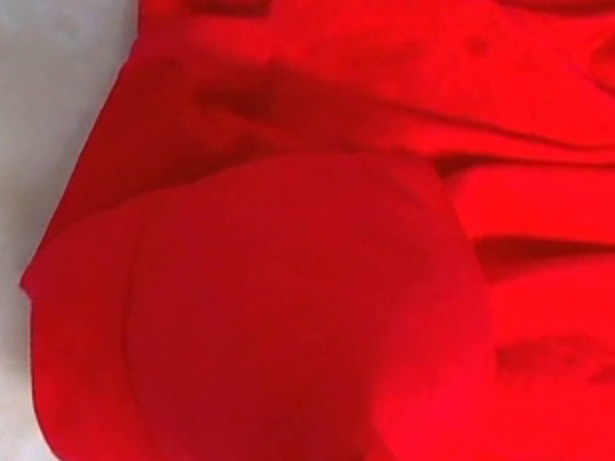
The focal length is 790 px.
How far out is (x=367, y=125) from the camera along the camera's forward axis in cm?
31.3

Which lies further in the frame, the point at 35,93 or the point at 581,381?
the point at 581,381

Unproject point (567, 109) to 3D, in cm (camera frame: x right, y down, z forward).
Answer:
(11.7, -5.5, 35.2)

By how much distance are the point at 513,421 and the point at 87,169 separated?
7.80 inches

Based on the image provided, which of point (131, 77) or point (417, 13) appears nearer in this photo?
point (131, 77)

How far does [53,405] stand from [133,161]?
8.3 centimetres

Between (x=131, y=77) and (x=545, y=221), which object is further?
(x=545, y=221)

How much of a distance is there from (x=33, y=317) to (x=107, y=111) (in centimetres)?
7.6

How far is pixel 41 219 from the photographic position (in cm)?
26.9

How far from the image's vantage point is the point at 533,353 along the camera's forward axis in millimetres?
337

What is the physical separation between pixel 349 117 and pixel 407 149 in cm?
2.8

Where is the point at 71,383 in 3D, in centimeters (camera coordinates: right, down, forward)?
(-6.9, 4.5, 23.2)

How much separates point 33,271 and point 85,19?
0.318 ft

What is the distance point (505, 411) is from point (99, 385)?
0.174m

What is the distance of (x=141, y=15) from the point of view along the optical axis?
0.289 metres

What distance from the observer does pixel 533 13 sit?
1.147 ft

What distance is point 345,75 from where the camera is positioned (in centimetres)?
31.7

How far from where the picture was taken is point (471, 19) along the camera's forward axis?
33.8 cm

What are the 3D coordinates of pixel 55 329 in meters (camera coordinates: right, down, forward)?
(-0.075, 0.029, 0.236)

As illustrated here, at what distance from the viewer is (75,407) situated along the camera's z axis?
23.2cm

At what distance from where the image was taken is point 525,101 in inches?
13.58
